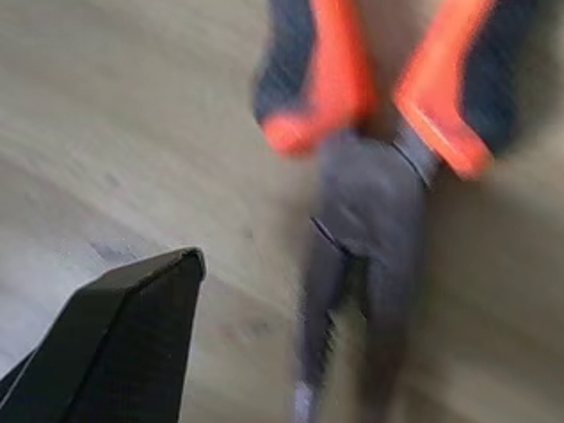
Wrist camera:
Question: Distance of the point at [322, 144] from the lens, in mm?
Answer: 112 mm

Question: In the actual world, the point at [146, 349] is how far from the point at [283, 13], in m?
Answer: 0.057 m

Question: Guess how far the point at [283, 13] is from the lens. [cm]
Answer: 11.1 cm

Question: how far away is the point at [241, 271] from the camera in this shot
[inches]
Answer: 4.9 in

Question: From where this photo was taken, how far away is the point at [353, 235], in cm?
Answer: 11.0 cm

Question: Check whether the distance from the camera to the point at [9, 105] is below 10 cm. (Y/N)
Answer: N

